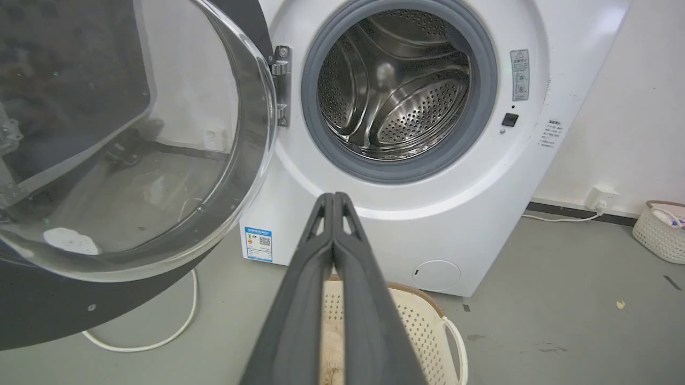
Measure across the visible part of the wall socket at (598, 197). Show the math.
Actual size ≈ 10.4 cm
Edges: (590, 192), (611, 206)
Apparent size = √((611 − 590)² + (206 − 192)²) = 25 px
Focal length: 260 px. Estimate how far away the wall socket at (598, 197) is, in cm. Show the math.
Depth = focal length × actual size ÷ apparent size = 260 × 10.4 ÷ 25 = 108.2 cm
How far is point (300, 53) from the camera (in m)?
0.445
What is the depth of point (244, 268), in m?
0.699
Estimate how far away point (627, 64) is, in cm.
79.9
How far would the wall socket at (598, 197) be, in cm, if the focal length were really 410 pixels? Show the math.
Depth = focal length × actual size ÷ apparent size = 410 × 10.4 ÷ 25 = 170.6 cm
